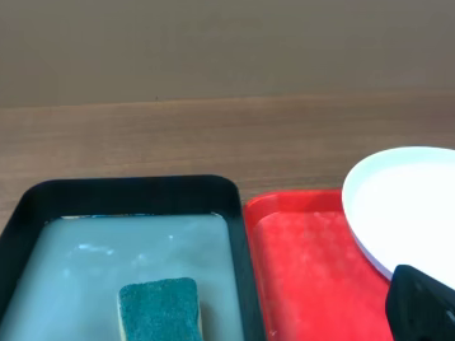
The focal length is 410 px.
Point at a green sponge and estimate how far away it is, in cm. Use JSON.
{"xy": [160, 321], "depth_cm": 25.4}
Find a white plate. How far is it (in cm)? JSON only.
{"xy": [451, 215], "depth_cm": 36.0}
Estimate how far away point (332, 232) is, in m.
0.357
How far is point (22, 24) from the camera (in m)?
0.575
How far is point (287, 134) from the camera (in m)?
0.522
